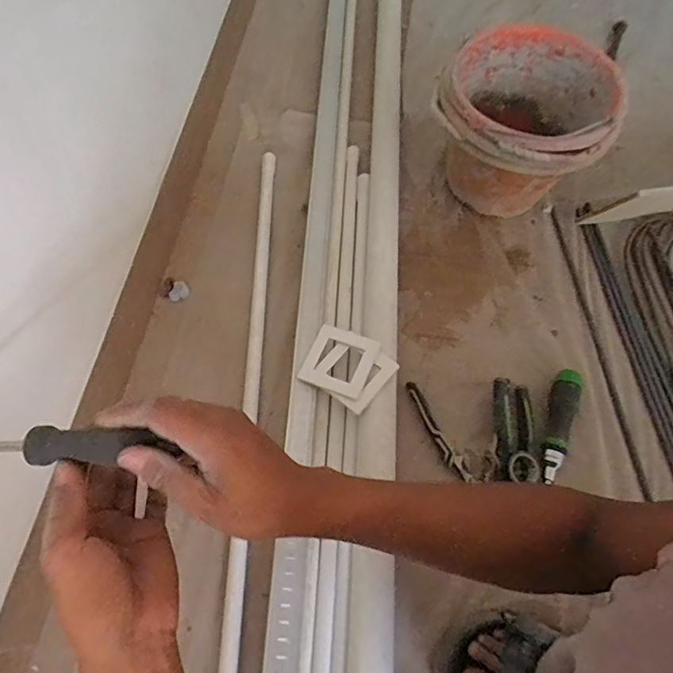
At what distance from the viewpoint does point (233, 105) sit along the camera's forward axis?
0.913m

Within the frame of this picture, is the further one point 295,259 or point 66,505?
point 295,259

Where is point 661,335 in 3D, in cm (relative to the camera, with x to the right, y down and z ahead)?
(48.3, -0.2, 73.2)

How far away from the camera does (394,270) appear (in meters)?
0.749

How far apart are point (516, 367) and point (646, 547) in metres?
0.387

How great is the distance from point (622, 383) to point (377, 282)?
0.378m

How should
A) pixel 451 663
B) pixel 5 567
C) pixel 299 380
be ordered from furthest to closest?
1. pixel 299 380
2. pixel 451 663
3. pixel 5 567

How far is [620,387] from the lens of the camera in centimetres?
69.8

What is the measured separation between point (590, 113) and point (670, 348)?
1.252 ft

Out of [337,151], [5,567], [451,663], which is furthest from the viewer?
[337,151]

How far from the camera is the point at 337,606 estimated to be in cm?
56.1

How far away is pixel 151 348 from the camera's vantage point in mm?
704

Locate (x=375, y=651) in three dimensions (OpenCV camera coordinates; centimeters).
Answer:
(4.1, 32.7, 51.2)

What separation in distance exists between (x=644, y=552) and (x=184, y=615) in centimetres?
47.6

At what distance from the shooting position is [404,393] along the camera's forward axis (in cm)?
68.4

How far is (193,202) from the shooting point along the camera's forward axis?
81.6 cm

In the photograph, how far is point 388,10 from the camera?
1037 mm

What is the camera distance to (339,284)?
0.736 m

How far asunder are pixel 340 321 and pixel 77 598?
18.79 inches

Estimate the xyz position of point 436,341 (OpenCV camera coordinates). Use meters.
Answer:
(0.148, 0.008, 0.727)

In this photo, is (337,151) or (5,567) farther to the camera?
(337,151)

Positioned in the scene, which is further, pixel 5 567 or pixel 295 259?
pixel 295 259

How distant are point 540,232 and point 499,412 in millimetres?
345
